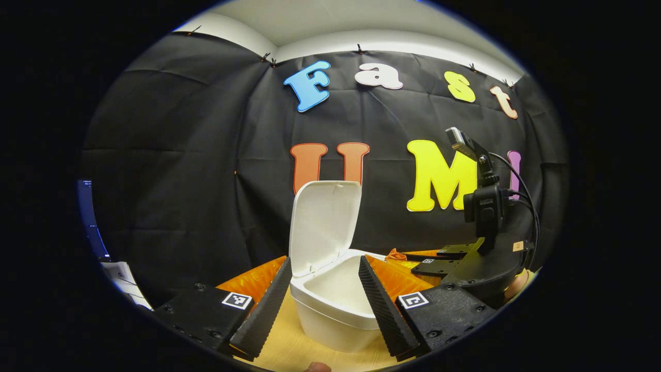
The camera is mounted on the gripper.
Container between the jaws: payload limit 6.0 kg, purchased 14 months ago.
Which of these two is further from the camera: the bin @ (335, 310), the lid @ (323, 225)?
Probably the lid.
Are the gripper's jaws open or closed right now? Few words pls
Open, spread apart
Is the point at (349, 269) at less than 0.21 meters from the camera? True or false?
False.
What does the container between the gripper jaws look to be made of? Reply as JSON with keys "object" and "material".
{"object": "container", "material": "plastic"}
Straight-line distance, the lid @ (323, 225) to the bin @ (335, 310)?
Best guess: 0.158 meters.
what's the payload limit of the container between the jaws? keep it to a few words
6.0 kg
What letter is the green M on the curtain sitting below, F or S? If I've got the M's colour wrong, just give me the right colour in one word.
Yellow
Give me the range from the camera to the point at (406, 226).
About 0.558 meters from the camera.
